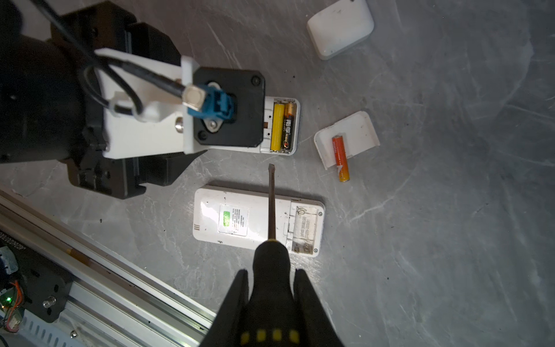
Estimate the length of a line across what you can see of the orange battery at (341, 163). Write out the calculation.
Actual size ≈ 4.3 cm
Edges: (336, 135), (345, 181)
Apparent size = sqrt((345 - 336)^2 + (181 - 135)^2) = 47 px
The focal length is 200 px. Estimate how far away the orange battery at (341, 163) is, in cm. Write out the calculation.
Depth = focal length * actual size / apparent size = 200 * 4.3 / 47 = 18.3 cm
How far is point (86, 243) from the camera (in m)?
0.272
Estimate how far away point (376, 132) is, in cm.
19.5
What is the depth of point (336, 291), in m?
0.215
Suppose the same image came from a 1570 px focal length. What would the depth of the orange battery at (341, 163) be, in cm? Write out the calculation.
Depth = focal length * actual size / apparent size = 1570 * 4.3 / 47 = 143.6 cm
